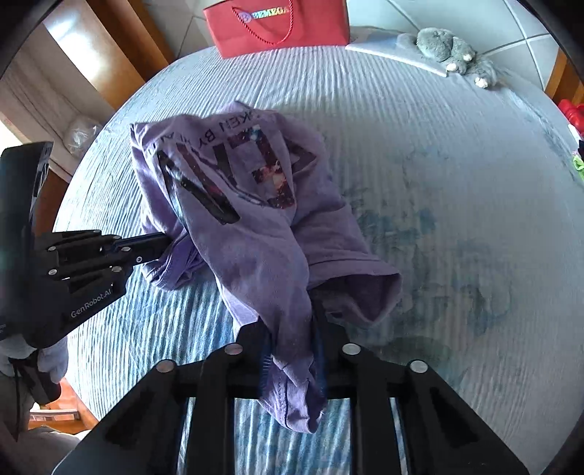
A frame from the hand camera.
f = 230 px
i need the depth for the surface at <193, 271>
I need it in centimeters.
17.9 cm.

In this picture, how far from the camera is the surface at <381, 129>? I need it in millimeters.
That's 195 mm.

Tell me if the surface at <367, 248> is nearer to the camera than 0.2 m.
yes

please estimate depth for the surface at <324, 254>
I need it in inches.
Roughly 5.5 in.

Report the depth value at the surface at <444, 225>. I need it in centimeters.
15.1 cm, roughly.

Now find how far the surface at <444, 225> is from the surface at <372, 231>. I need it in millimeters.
About 63 mm.

